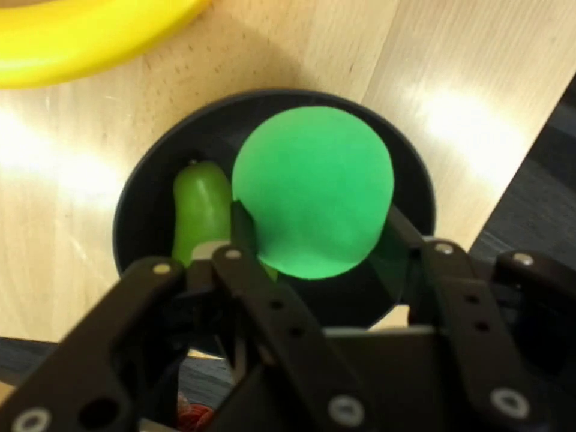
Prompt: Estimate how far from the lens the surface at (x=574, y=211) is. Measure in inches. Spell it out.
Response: fifty-eight inches

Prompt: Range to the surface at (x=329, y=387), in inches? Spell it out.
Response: three inches

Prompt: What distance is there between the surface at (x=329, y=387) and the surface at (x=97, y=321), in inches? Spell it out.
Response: two inches

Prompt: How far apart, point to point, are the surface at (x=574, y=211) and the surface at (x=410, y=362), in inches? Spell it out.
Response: sixty-four inches

